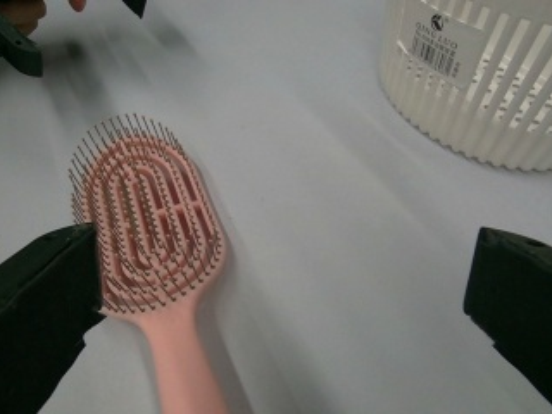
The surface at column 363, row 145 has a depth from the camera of 23 cm.
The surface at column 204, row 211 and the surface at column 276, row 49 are 17 cm apart.
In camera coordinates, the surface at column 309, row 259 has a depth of 19 cm.
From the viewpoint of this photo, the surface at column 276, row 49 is 30 cm away.
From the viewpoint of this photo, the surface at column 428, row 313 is 17 cm away.
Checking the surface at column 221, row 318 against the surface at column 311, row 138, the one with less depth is the surface at column 221, row 318.
